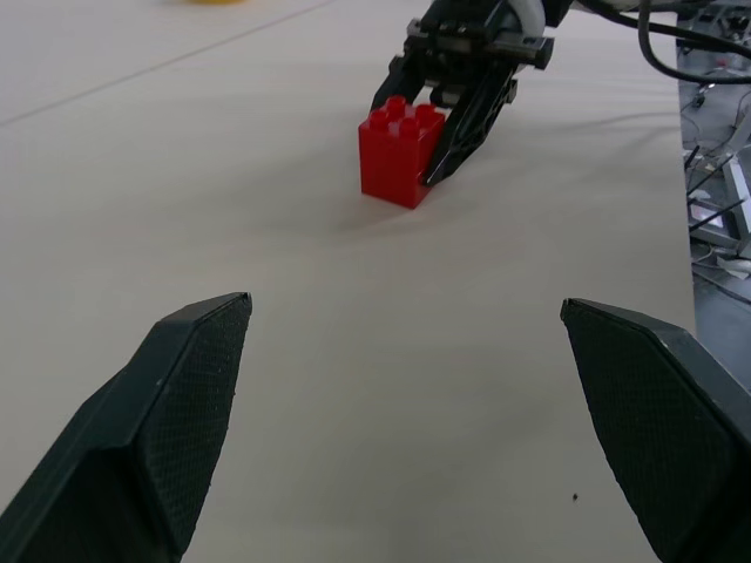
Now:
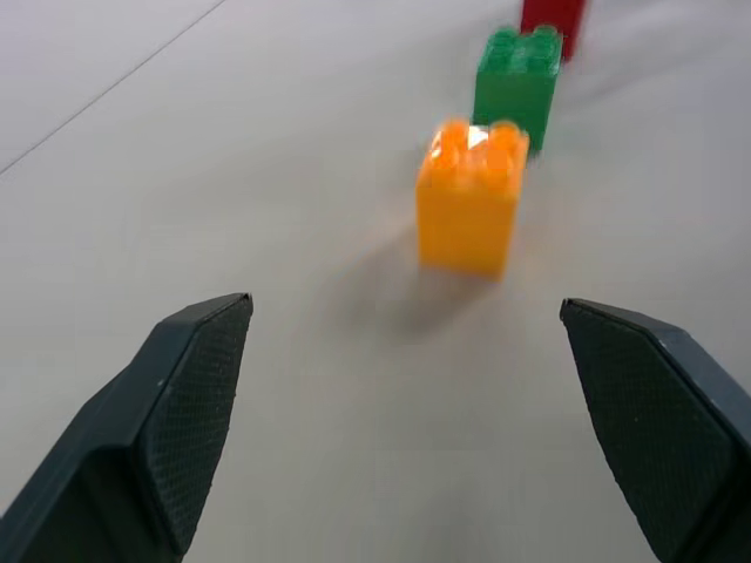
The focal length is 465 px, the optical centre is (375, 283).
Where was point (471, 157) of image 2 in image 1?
moved
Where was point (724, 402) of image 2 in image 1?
on the gripper
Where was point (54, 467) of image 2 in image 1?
on the gripper
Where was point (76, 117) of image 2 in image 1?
out of view
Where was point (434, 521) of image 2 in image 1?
out of view
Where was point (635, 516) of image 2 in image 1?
on the gripper
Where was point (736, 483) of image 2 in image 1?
on the gripper
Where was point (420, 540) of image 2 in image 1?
out of view
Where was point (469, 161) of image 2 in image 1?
moved
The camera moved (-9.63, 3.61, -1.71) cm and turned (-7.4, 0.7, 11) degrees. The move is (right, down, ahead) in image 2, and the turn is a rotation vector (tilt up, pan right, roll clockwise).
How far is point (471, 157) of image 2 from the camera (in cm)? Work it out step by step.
In image 1: it moved, so can't triangulate
Depth ≈ 15.1 cm
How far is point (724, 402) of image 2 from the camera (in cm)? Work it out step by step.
In image 1: it moves with the camera, so can't triangulate
Depth ≈ 6.1 cm
